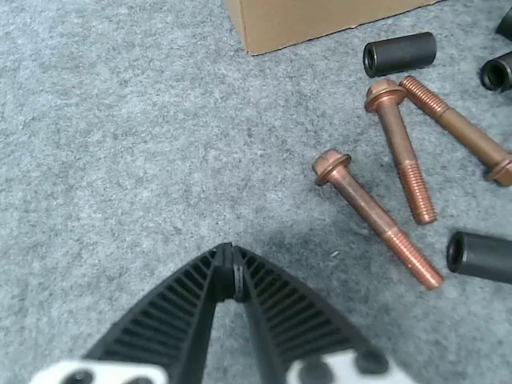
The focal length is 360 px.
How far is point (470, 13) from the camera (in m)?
0.222
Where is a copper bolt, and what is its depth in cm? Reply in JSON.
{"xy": [491, 154], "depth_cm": 16.8}
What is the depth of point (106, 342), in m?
0.083
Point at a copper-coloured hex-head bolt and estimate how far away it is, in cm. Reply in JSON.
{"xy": [331, 164], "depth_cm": 16.6}
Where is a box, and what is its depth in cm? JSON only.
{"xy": [269, 26], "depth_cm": 19.3}
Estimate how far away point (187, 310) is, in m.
0.095
